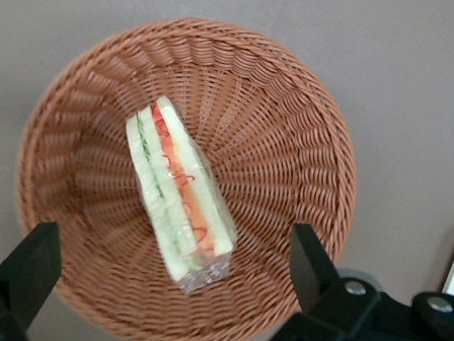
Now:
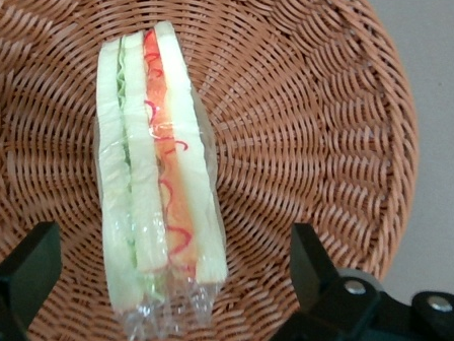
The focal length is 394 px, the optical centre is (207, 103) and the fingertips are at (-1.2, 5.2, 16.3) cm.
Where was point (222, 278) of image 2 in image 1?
[230, 249]
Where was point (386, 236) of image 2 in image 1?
[339, 223]
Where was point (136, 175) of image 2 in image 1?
[168, 203]
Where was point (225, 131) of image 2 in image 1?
[221, 155]
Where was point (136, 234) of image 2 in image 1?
[176, 237]
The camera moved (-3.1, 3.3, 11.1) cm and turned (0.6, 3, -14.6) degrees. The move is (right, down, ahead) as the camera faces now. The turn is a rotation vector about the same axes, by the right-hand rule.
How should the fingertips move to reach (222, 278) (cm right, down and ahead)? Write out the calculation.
Same point in image 1: (230, 249)
Lens distortion: small
Without the rotation = (230, 249) rotated by (-0.6, -3, 14.6) degrees = (171, 252)
Parallax in x = 171 - 222 = -51 px
Pixels from centre = 171 - 207 = -36 px
Depth = (focal length * move right - pixels from centre * move ahead) / parallax = (394 * (-3.1) - (-36) * 11.1) / (-51) = (-1221.4 - (-399.6)) / (-51) = -821.8 / (-51) = 16.1 cm
Right of the camera = (x - centre x) * depth / focal length = (222 - 207) * 16.1 / 394 = 0.6 cm
Down from the camera = (y - centre y) * depth / focal length = (278 - 103) * 16.1 / 394 = 7.2 cm
From the fingertips = (right, down, depth) - fingertips = (0.6, 7.2, 16.1) - (-1.2, 5.2, 16.3) = (1.8, 2.0, -0.2) cm
If I closed now, would that point be between the fingertips? no
